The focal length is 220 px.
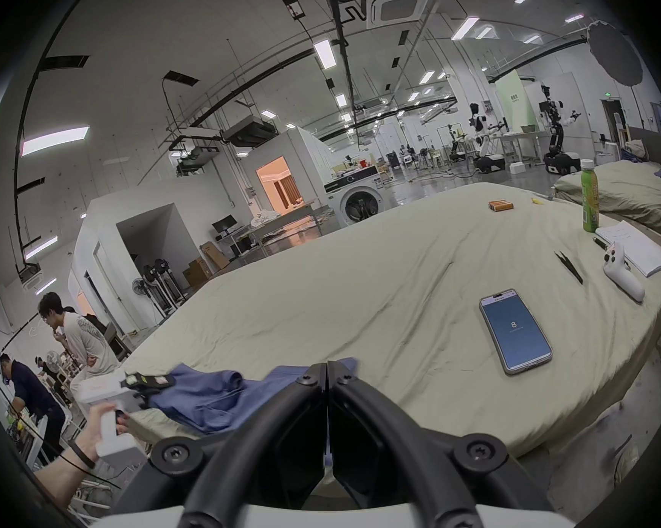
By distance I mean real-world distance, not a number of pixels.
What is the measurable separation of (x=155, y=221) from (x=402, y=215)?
6959 millimetres

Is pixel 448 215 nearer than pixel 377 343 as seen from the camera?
No

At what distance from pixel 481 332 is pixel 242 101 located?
923.2 cm

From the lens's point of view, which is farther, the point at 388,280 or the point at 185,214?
the point at 185,214

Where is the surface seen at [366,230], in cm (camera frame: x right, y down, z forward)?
(16.9, -15.9, 98.9)

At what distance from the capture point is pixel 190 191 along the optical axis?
534.5 centimetres

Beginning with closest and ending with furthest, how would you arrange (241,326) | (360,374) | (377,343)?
(360,374)
(377,343)
(241,326)

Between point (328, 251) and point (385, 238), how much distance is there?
0.863 ft

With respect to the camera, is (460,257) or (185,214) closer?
(460,257)

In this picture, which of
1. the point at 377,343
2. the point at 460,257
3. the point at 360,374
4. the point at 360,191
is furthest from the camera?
the point at 360,191

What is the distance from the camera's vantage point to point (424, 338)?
31.1 cm

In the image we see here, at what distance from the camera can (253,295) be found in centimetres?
82.0

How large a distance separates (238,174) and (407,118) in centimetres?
675.9

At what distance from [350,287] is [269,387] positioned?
329mm

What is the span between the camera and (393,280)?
0.505 metres

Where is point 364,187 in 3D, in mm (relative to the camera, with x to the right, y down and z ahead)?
(345, -785, 2123)

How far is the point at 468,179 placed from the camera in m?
3.674

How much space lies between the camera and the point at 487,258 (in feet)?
1.338

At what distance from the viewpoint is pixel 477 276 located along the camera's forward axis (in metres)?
0.372

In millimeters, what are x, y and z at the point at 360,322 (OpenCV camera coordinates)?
(60, 116, 419)

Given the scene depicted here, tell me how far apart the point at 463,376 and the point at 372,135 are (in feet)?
30.127

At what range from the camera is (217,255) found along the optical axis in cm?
563.7

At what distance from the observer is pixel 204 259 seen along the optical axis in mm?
5332
